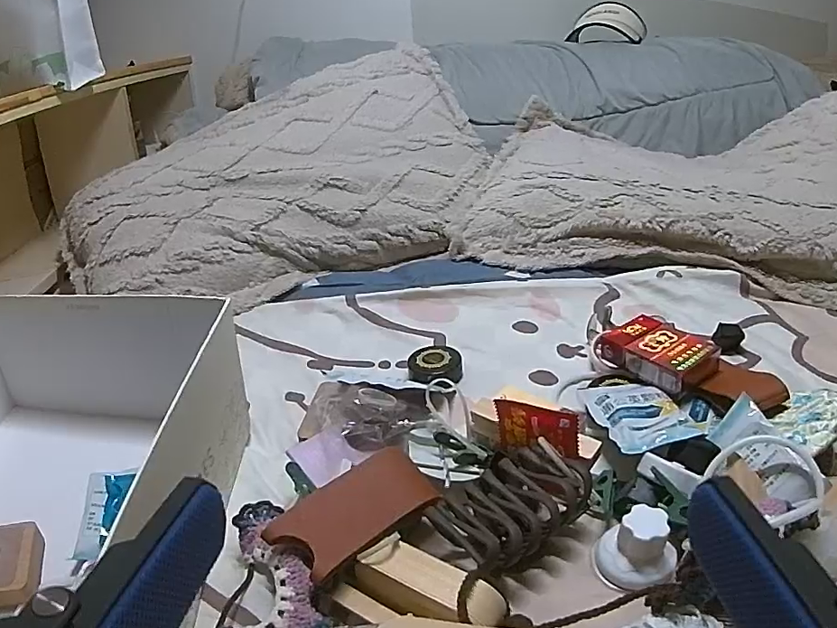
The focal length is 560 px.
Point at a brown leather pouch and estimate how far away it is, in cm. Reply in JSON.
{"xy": [364, 505], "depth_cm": 30.5}
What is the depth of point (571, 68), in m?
0.931
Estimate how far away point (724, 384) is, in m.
0.390
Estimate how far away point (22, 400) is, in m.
0.402
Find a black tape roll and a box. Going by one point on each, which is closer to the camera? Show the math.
Black tape roll: pixel (434, 362), depth ≈ 48.6 cm
Box: pixel (28, 396), depth ≈ 40.1 cm
Comparison: 40.1 < 48.6
Closer: box
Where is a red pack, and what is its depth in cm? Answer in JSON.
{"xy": [670, 359], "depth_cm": 40.4}
